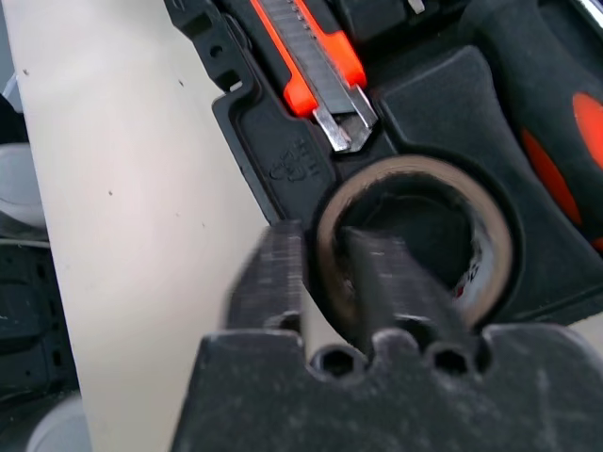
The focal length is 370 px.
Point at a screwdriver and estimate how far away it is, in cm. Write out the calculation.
Location: (296, 35)
Endpoints: (277, 83), (346, 38)
Span in pixels = sqrt((346 - 277)**2 + (83 - 38)**2) = 82 px
Physical span ~ 2.6 cm
Distance = focal length * physical span / span in pixels = 370 * 2.6 / 82 = 11.7 cm
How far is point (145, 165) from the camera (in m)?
0.150
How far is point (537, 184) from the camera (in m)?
0.096
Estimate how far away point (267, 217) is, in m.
0.107
